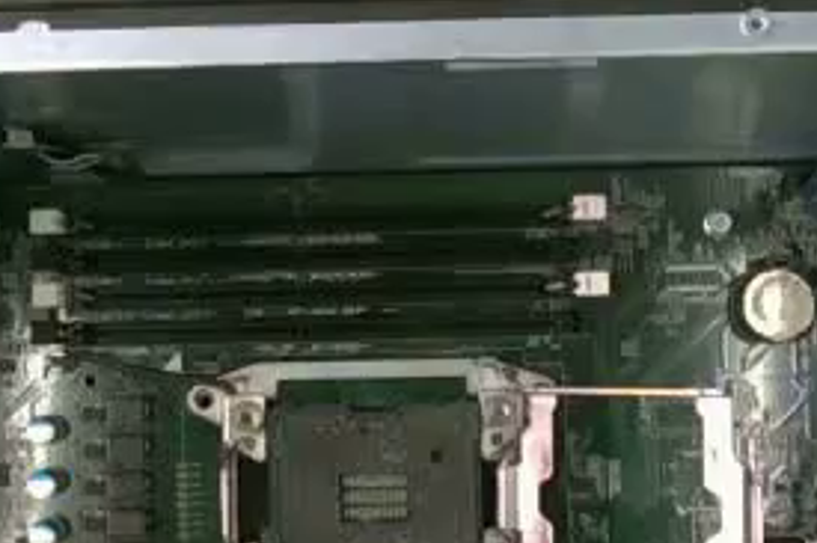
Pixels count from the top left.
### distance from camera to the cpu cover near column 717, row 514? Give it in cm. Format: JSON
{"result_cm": 32.7}

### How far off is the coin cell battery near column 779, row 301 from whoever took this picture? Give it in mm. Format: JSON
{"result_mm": 326}

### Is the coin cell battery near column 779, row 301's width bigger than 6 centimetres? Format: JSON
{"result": false}

